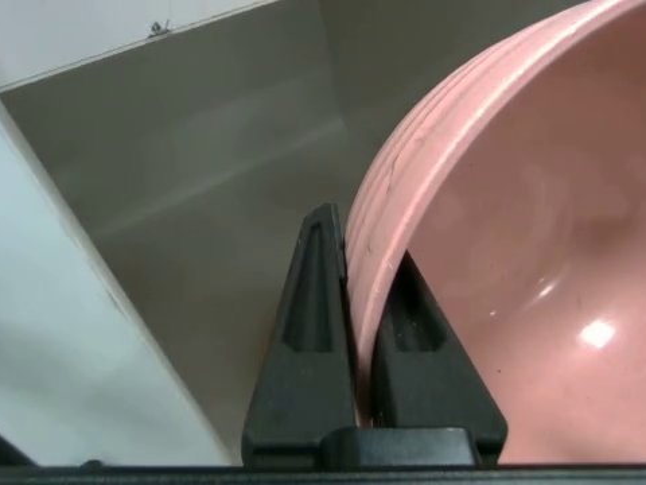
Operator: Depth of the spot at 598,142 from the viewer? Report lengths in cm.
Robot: 13.8 cm
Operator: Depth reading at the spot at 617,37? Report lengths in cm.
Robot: 10.9 cm
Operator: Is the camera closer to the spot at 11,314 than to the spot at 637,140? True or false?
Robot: true
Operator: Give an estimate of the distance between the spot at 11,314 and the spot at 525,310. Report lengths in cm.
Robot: 16.2 cm
